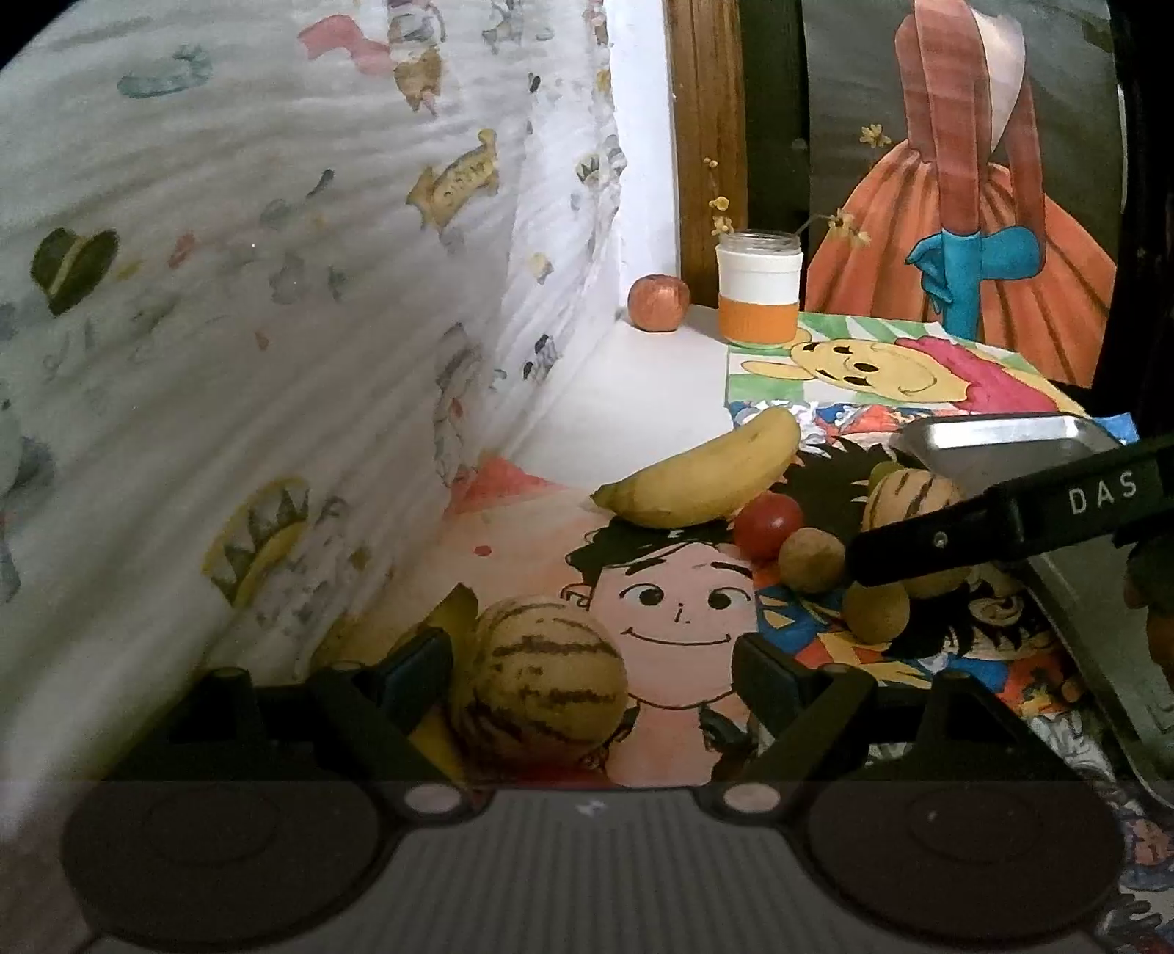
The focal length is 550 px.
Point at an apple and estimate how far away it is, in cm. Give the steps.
Position in the image: (660, 303)
Opposite edges: (626, 303), (690, 303)
Size in pixels = 690 − 626 = 64 px
Actual size ≈ 6.3 cm
Distance = focal length × actual size ÷ size in pixels = 550 × 6.3 ÷ 64 = 54.1 cm
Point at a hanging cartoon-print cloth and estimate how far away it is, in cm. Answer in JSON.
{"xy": [257, 293], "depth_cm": 9.4}
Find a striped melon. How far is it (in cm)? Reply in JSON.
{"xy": [546, 686], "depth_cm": 12.9}
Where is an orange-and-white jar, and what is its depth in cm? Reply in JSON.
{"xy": [759, 285], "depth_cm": 44.5}
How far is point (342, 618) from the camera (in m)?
0.138
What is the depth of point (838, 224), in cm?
38.8
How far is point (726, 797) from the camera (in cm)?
6.0
